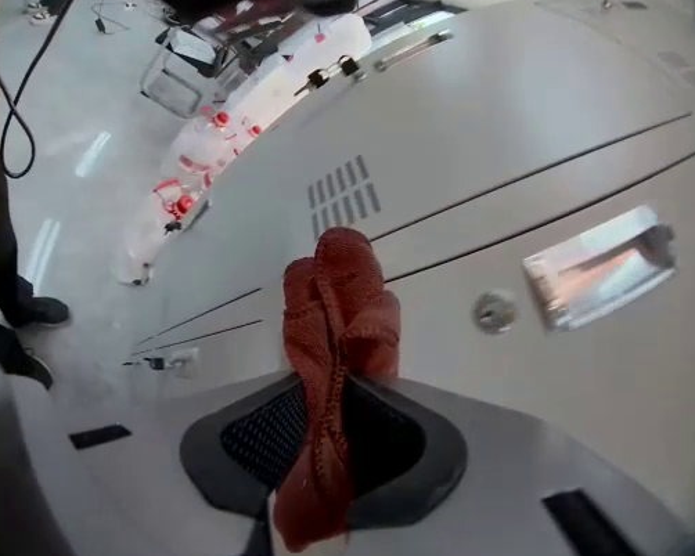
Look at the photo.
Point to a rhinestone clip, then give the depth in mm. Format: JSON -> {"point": null, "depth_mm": null}
Where in the image can you see a round lock? Format: JSON -> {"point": [493, 313]}
